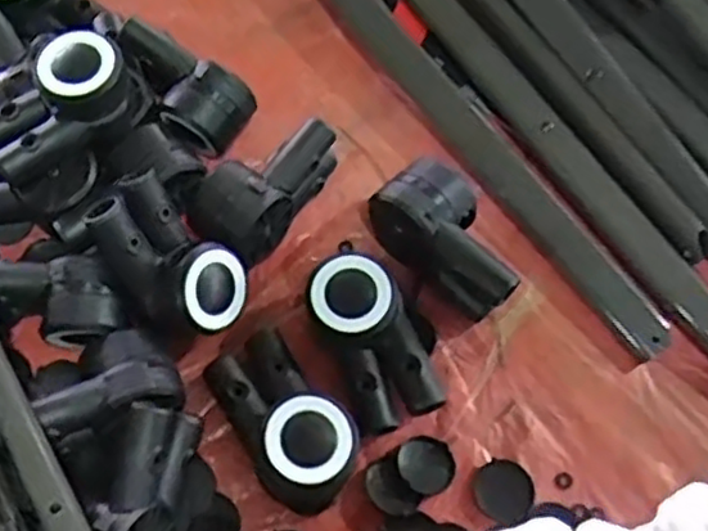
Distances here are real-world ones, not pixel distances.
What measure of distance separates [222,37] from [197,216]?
0.588ft

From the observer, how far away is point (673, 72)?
61.0 centimetres

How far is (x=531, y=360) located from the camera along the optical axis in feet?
1.782

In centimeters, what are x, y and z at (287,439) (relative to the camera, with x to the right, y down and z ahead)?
(-3.8, 9.7, 46.5)

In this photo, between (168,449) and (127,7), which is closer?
(168,449)

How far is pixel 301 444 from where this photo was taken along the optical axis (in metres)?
0.464

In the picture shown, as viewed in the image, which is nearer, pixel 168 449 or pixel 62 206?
pixel 168 449

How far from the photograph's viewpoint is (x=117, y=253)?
47.7cm

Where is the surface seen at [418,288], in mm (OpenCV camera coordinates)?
(42, 15, 555)

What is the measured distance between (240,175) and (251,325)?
9.8 cm

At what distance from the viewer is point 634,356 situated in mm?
549

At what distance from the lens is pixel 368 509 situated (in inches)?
19.66

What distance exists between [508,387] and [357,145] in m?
0.194

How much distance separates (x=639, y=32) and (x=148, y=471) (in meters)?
0.464

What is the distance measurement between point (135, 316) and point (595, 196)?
31.6 cm

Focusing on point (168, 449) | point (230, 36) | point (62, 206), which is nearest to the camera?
point (168, 449)

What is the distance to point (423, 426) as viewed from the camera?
52.8cm

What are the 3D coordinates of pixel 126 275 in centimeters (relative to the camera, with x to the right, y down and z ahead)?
(-13.7, 0.6, 48.5)

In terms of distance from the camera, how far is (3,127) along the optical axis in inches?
19.67

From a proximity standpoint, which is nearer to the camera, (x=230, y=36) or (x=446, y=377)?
(x=446, y=377)

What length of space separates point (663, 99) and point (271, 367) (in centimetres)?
34.0

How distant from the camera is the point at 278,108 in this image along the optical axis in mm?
595

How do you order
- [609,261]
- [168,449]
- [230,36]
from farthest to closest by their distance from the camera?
[230,36] → [609,261] → [168,449]
